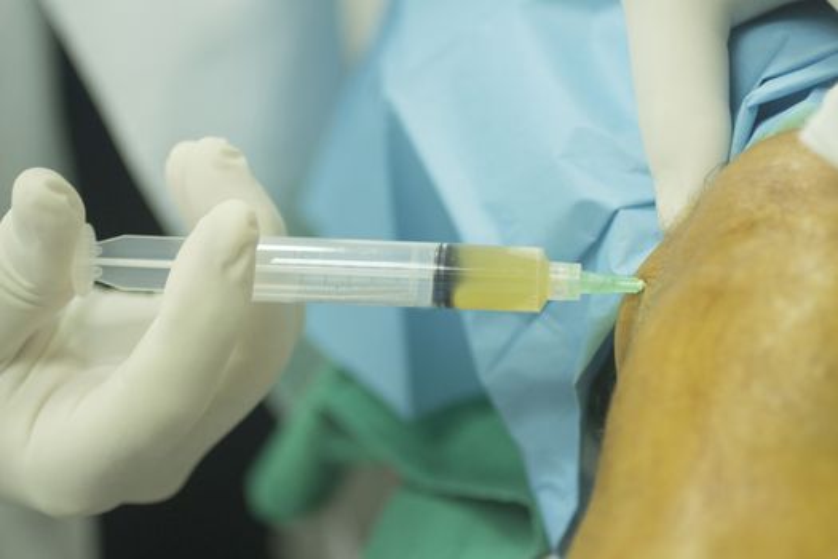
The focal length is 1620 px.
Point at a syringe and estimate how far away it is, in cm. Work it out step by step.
Pixel: (374, 273)
Opposite edges: (91, 264), (642, 283)
Span in the image = √((642 − 91)² + (283 − 264)²) = 551 px
Actual span ≈ 14.0 cm
Depth = focal length × actual span / span in the image = 1620 × 14.0 / 551 = 41.2 cm
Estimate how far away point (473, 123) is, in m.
0.468
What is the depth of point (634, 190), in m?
0.420
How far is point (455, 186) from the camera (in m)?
0.467
